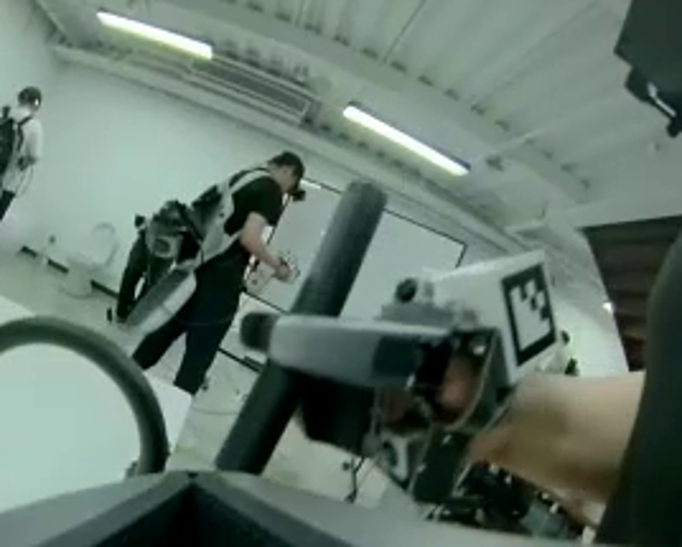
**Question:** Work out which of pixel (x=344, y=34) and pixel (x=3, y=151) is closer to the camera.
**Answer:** Going with pixel (x=3, y=151).

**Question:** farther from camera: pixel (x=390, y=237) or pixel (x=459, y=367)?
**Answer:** That would be pixel (x=390, y=237).

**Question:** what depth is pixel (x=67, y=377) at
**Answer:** Looks like 0.82 meters.

